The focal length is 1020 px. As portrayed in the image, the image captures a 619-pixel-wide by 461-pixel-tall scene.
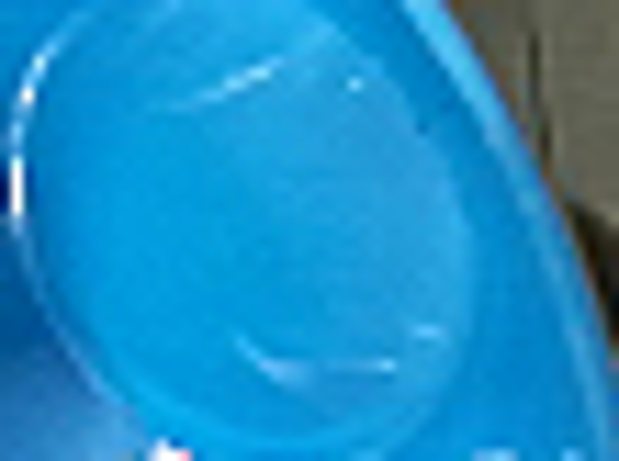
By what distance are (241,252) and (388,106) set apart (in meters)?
0.04

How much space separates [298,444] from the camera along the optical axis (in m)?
0.18

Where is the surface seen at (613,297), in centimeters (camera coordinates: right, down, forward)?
(12.9, 2.9, 42.9)

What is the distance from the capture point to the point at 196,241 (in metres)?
0.17

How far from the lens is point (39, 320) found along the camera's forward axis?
0.646 feet

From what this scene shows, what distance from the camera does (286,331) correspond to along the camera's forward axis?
6.68 inches

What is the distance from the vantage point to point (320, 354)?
0.17m

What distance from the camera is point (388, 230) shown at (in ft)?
0.50

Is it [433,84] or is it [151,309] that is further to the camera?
[151,309]

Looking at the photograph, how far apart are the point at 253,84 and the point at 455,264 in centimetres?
4.3

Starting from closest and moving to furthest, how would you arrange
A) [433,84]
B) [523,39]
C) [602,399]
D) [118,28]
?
[602,399] → [433,84] → [118,28] → [523,39]

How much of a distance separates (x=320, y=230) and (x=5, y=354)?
0.230 ft

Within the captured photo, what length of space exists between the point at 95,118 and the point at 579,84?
1.025 feet

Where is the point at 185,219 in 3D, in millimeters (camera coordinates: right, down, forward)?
(-21, -2, 175)

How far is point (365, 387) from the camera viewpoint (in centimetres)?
16.5

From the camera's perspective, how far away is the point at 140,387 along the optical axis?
0.633ft

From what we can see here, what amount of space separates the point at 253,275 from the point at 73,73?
48mm

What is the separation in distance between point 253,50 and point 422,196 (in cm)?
3.6

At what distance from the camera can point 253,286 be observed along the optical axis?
0.17 metres

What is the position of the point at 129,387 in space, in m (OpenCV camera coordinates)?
(-0.033, 0.029, 0.194)

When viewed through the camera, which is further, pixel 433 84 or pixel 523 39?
pixel 523 39

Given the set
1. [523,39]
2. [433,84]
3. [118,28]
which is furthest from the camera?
[523,39]

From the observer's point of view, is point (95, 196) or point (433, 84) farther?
point (95, 196)
